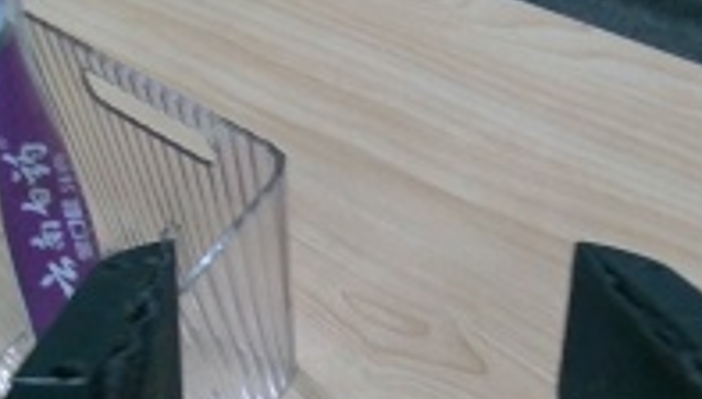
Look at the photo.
Could you work out the distance between the spot at x=176, y=30 and the spot at x=504, y=197 in meters? Roughly is fine.
0.19 m
If I drew a straight line from the spot at x=689, y=33 to the spot at x=48, y=30, how long would it be in meters? Roughly is fine.
1.21 m
How far from the camera would you say the spot at x=333, y=176 is in meters? Roughly is fine.
0.34 m
